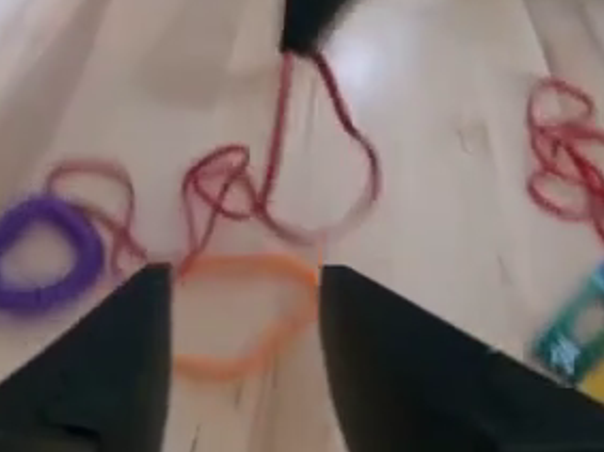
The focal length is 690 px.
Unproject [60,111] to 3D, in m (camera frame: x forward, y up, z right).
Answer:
(0.307, 0.053, -0.112)

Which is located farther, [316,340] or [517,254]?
[517,254]

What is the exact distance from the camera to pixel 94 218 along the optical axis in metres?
0.27

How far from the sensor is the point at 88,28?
1.194 feet

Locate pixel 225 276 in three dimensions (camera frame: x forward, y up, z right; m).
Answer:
(0.261, -0.019, -0.030)

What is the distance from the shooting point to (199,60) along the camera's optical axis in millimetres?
363

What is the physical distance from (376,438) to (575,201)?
0.926 ft

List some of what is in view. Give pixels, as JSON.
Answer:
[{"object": "purple band", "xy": [33, 252]}, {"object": "red rubber band", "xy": [293, 156]}, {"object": "orange band", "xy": [233, 320]}]

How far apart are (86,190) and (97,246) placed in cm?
3.6

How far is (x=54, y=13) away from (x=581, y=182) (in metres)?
0.29

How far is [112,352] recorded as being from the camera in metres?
0.07

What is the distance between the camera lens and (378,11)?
1.468ft

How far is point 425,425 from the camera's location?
74 millimetres

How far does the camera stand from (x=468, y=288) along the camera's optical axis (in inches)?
11.27

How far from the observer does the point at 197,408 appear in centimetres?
22.0

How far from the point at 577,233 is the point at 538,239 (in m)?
0.02

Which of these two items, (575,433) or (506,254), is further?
(506,254)

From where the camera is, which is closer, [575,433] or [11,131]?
[575,433]
